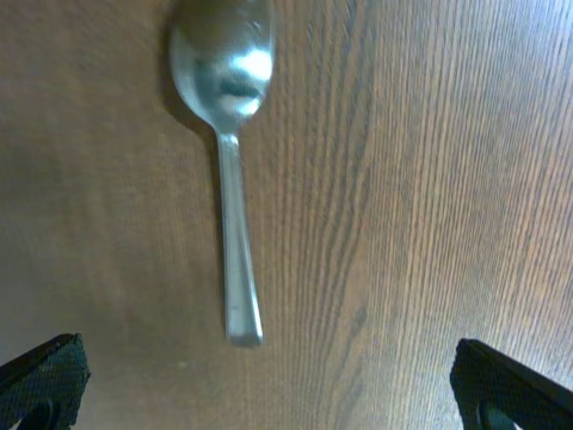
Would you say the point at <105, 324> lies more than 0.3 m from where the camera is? No.
